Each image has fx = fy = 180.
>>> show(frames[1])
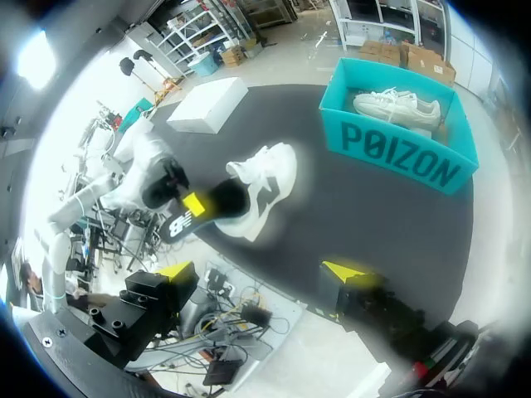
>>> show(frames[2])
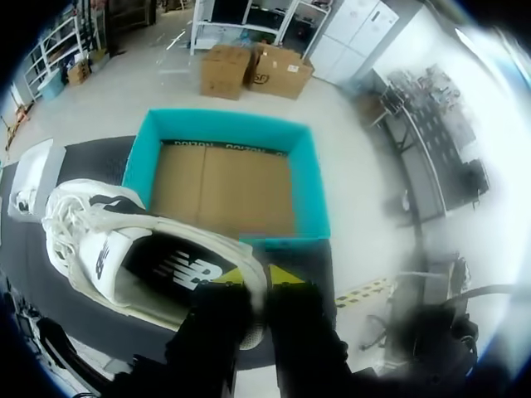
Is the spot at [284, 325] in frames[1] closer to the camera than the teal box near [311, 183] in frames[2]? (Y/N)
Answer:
N
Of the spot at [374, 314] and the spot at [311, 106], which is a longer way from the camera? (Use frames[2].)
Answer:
spot at [311, 106]
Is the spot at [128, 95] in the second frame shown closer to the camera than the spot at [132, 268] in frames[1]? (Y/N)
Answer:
Y
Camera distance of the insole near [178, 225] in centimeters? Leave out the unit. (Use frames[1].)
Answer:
29.0
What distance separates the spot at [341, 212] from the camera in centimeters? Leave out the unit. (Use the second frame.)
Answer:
148.8
